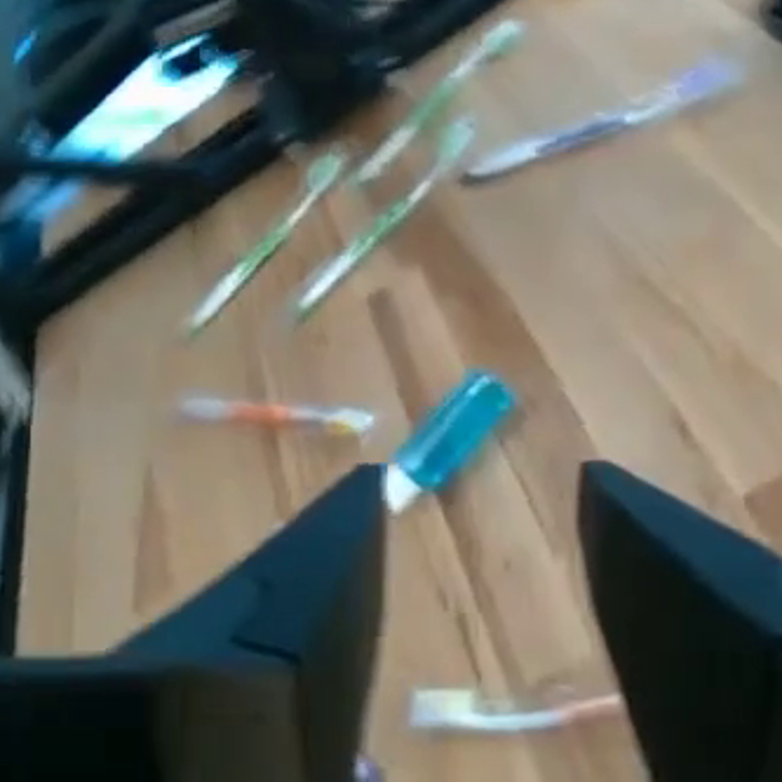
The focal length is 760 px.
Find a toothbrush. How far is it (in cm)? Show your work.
Location: (503, 38)
Endpoints: (359, 182), (518, 22)
Size in pixels = sqrt((518 - 359)^2 + (182 - 22)^2) = 226 px
Actual size ≈ 18.2 cm
Depth = focal length * actual size / size in pixels = 760 * 18.2 / 226 = 61.2 cm
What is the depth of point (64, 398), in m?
0.652
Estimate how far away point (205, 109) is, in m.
0.804
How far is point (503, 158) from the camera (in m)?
0.534
